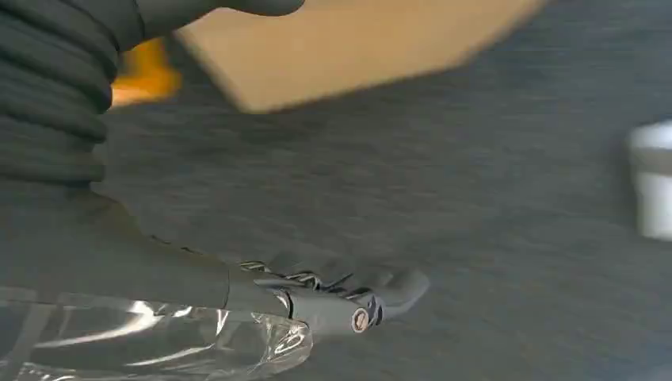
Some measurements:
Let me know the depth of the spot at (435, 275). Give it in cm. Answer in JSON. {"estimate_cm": 83.2}
